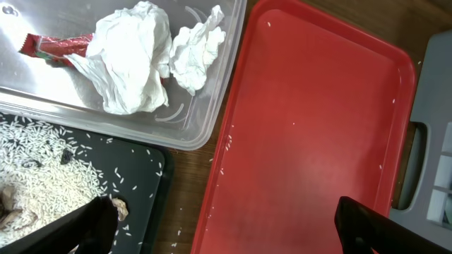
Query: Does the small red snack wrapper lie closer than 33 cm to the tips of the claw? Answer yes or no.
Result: yes
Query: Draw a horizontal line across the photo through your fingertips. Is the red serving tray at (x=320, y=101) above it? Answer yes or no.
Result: yes
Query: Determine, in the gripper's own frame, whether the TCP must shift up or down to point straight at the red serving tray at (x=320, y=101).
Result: down
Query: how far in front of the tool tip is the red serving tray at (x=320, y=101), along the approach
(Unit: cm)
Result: 25.1 cm
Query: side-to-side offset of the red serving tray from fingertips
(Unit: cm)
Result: right by 14.0 cm
